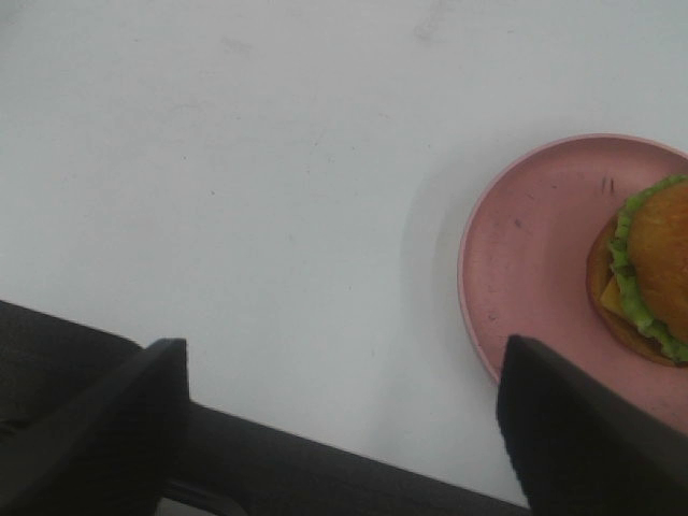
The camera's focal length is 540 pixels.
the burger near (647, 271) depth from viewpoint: 275 millimeters
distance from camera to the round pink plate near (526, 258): 345 millimeters
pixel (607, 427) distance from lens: 81 millimeters
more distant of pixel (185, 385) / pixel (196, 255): Pixel (196, 255)
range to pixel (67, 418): 83 millimeters
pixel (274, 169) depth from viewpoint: 369 millimeters
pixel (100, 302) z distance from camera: 341 millimeters
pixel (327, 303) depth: 342 millimeters
